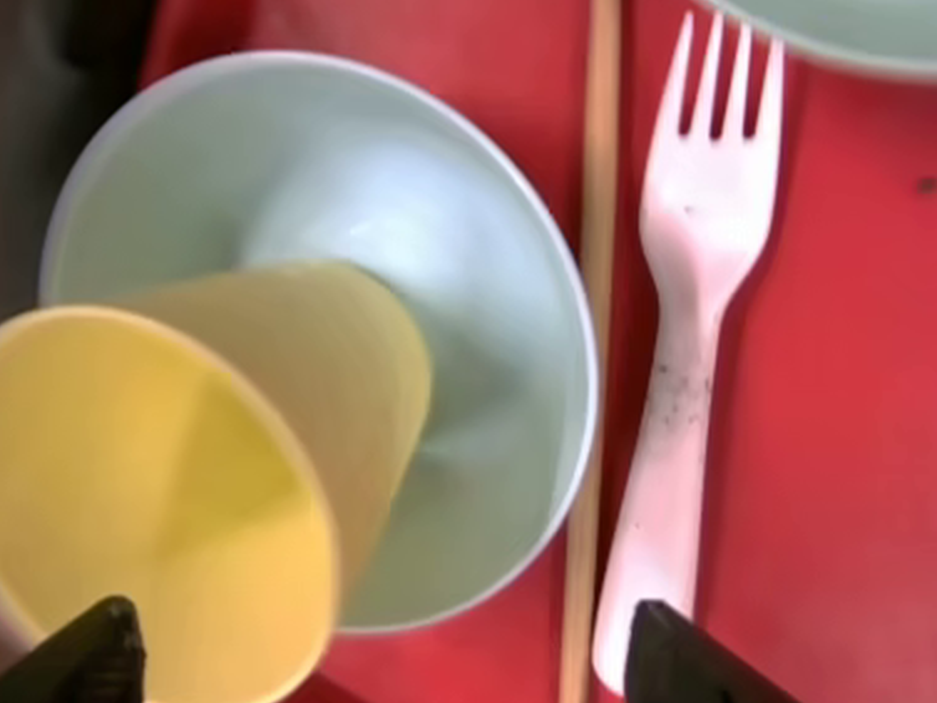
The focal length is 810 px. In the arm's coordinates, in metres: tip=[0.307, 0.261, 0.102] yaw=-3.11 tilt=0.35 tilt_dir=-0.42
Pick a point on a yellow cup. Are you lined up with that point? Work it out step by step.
Yellow cup: pixel (105, 430)
Going straight down, the gripper lands at: (515, 386)
Offset right in the picture ≈ -0.069 m
Offset up in the picture ≈ 0.001 m
Picture right, in the arm's axes = (cos(yaw), sin(yaw)) = (cos(-3.11), sin(-3.11)) = (-1.000, -0.032)
Picture up, in the arm's axes = (-sin(yaw), cos(yaw)) = (0.032, -1.000)
Move = offset right × picture right + offset up × picture up = -0.069 × (-1.000, -0.032) + 0.001 × (0.032, -1.000) = (0.069, 0.001) m
New position = tip + move = (0.307, 0.261) + (0.069, 0.001) = (0.376, 0.262) m
Length of the move = √(0.069² + 0.001²) = 0.069 m
Lined up (within 0.02 m)? 0.069 ≥ 0.02, so no
